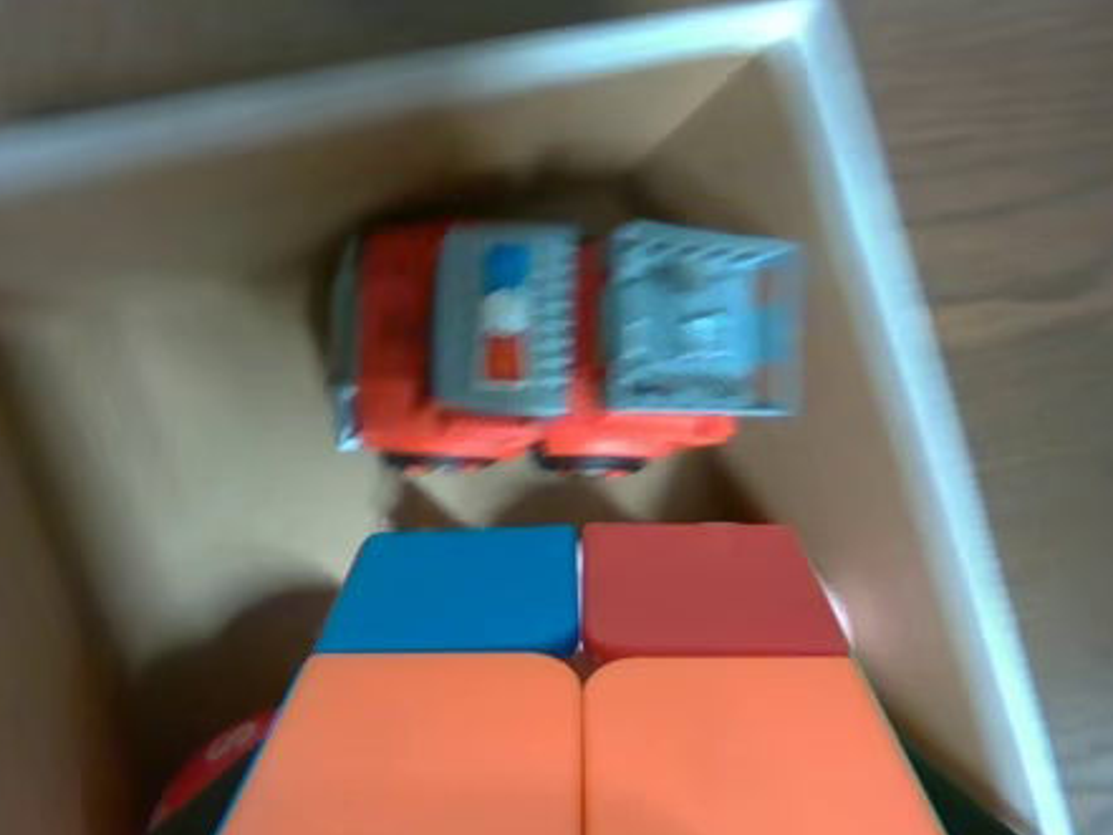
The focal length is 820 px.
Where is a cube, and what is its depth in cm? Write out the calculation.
Location: (758, 800)
Edge pixels: (586, 779), (914, 779)
Size in pixels = 914 − 586 = 328 px
Real size ≈ 2.5 cm
Distance from the camera = focal length × real size / size in pixels = 820 × 2.5 / 328 = 6.2 cm
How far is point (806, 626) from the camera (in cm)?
7.8
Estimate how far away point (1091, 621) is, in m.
0.31
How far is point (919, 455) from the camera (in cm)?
16.5
